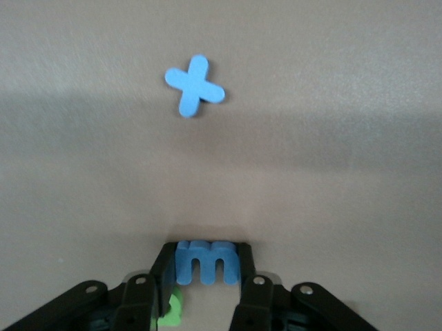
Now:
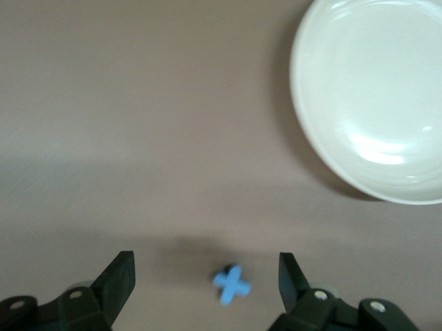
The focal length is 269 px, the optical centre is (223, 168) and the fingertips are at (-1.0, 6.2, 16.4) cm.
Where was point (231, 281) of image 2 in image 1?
[193, 81]
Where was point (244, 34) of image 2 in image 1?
out of view
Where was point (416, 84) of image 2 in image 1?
out of view
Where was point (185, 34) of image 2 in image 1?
out of view
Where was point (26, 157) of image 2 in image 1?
out of view
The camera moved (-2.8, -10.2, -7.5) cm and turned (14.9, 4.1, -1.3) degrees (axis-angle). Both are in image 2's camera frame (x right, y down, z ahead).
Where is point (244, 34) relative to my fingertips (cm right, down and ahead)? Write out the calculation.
Same point in image 1: out of view, so can't triangulate
Estimated depth ≈ 23.0 cm
Right of the camera ≈ 1.9 cm
Down from the camera ≈ -11.6 cm
From the fingertips = (right, down, depth) − fingertips = (1.9, -11.6, 23.0) − (-1.0, 6.2, 16.4) = (2.9, -17.8, 6.6) cm
Between the fingers? no
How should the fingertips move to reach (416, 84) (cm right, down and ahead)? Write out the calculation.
Same point in image 1: out of view, so can't triangulate
Estimated depth ≈ 23.3 cm
Right of the camera ≈ 16.9 cm
Down from the camera ≈ -7.4 cm
From the fingertips = (right, down, depth) − fingertips = (16.9, -7.4, 23.3) − (-1.0, 6.2, 16.4) = (17.9, -13.6, 6.9) cm
Between the fingers? no
